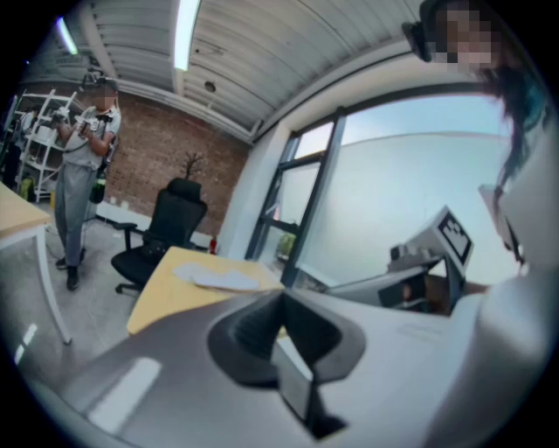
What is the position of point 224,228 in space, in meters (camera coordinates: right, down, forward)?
(-1.082, 0.079, 2.400)

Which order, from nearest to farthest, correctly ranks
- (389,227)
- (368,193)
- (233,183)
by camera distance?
(389,227) → (368,193) → (233,183)

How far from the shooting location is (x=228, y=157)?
2.474 m

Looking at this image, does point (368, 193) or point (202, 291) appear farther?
point (368, 193)

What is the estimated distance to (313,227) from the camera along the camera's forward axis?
1164 mm

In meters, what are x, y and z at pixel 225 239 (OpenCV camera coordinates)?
(-0.904, 0.241, 2.069)

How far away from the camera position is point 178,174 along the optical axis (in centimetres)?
202.2

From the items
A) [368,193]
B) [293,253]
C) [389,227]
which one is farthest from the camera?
[293,253]

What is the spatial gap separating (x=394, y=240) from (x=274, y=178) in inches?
65.65

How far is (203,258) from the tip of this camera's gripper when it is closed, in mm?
717

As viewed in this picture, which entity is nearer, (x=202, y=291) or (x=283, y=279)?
(x=202, y=291)

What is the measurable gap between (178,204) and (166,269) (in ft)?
2.843

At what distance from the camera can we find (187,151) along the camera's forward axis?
201.8cm

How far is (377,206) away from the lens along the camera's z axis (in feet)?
2.660

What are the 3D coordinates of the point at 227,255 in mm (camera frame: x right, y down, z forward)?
(-751, 430, 1763)

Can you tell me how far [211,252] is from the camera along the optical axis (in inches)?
83.04

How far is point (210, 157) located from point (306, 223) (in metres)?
2.392

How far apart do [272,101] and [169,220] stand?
7.381 ft

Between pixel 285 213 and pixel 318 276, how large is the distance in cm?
95.4

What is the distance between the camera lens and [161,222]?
952 millimetres

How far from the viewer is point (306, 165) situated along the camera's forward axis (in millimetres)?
1526

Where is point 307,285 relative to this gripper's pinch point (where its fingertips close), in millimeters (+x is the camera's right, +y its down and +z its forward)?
(231, 483, 975)

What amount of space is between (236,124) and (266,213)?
71.23 inches

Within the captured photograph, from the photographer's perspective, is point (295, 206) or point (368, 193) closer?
point (368, 193)

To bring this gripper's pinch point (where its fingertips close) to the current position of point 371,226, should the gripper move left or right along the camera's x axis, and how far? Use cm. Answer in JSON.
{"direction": "right", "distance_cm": 62.8}

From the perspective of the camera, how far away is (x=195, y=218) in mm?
1079

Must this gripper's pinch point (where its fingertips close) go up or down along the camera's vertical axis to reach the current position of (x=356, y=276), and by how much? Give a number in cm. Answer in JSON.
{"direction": "down", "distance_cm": 30.0}
